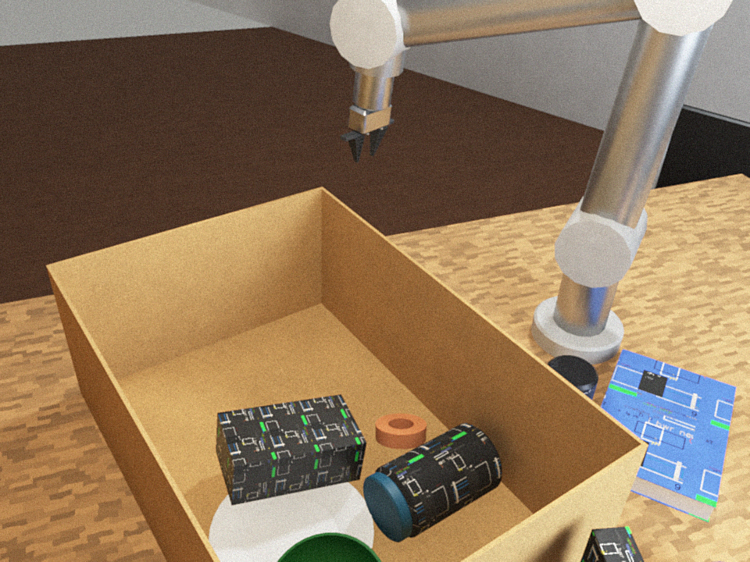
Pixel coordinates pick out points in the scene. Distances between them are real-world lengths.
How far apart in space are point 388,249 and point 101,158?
8.942ft

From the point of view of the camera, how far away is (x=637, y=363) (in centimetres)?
108.0

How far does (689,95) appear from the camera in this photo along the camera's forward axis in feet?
11.43

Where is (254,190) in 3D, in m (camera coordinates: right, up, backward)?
(-0.526, 0.393, -3.146)

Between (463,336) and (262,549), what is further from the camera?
(463,336)

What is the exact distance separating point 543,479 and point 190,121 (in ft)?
10.67

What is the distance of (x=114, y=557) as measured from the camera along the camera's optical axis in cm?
81.7

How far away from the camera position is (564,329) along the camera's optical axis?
1.12 meters

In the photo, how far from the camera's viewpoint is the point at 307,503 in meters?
0.88

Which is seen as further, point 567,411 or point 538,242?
point 538,242

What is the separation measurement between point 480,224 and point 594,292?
0.41 meters

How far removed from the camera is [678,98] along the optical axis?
35.06 inches

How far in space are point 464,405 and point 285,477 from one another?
0.25 meters

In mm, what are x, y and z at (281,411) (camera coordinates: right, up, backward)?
(-115, -161, -890)

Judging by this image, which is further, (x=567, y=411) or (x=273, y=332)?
(x=273, y=332)

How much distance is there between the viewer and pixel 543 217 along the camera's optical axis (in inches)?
58.19

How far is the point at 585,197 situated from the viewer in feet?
3.35
